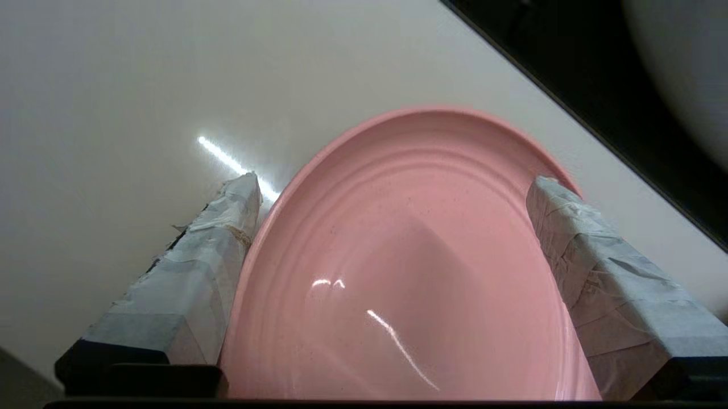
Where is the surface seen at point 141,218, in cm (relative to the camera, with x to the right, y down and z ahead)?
(-9.5, 0.3, 15.7)

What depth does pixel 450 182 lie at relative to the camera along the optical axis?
0.653 ft

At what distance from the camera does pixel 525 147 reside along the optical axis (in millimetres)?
192

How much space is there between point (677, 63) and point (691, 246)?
0.126 metres

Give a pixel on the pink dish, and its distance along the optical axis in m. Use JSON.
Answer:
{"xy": [410, 267], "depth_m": 0.185}

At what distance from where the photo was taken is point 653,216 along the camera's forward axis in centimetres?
24.7

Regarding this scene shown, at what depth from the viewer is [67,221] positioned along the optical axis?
149mm

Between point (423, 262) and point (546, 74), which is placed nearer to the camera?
point (423, 262)

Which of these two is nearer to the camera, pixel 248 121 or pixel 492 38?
pixel 248 121

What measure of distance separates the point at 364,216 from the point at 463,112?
0.069 metres

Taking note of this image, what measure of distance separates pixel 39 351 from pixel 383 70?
0.200 metres

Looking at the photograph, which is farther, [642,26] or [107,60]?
[642,26]

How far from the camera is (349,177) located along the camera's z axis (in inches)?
7.02

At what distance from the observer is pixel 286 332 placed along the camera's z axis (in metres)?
0.160

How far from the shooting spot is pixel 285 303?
0.161m

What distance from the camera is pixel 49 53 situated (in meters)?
0.161

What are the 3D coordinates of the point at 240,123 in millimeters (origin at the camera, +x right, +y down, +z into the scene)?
(-59, -42, 178)

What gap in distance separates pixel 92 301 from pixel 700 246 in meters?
0.359
